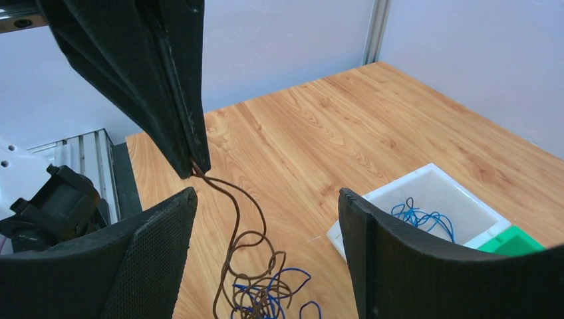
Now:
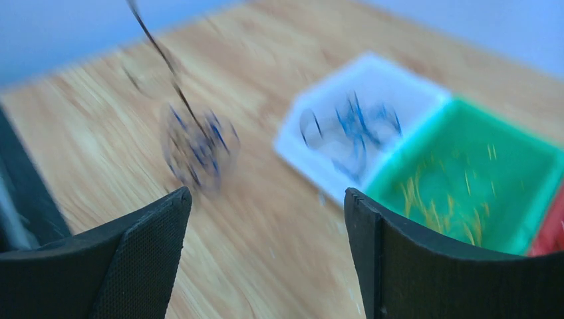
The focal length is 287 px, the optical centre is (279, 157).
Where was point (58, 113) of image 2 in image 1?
[161, 160]
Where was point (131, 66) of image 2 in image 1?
[221, 126]
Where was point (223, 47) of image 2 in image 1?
[299, 121]
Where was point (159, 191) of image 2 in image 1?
[225, 249]
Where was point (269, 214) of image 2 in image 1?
[312, 295]
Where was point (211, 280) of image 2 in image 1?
out of view
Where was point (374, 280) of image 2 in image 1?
on the gripper
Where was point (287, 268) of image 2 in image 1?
out of view
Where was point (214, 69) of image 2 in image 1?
[288, 141]
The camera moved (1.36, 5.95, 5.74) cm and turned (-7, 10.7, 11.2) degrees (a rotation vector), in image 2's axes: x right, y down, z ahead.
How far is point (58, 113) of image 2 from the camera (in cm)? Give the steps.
Match in image 1: (161, 160)
Lens distortion: small
With the camera's turn undone = (161, 160) rotated by (7, -10.7, -11.2) degrees = (92, 154)
Shift in y = 154 - 113 = 41 px
Pixels from centre = 154 - 157 = -3 px
Depth = (focal length * move down - pixels from centre * move ahead) / shift = (287 * 5.95 - (-3) * 5.74) / 41 = (1707.65 - (-17.22)) / 41 = 1724.87 / 41 = 42.1 cm
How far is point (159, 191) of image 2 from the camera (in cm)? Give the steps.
Match in image 1: (225, 249)
Lens distortion: small
With the camera's turn undone = (225, 249) rotated by (7, -10.7, -11.2) degrees = (186, 229)
Shift in y = 229 - 191 = 38 px
Pixels from centre = 229 - 157 = 72 px
Depth = (focal length * move down - pixels from centre * move ahead) / shift = (287 * 5.95 - 72 * 5.74) / 38 = (1707.65 - 413.28) / 38 = 1294.37 / 38 = 34.1 cm
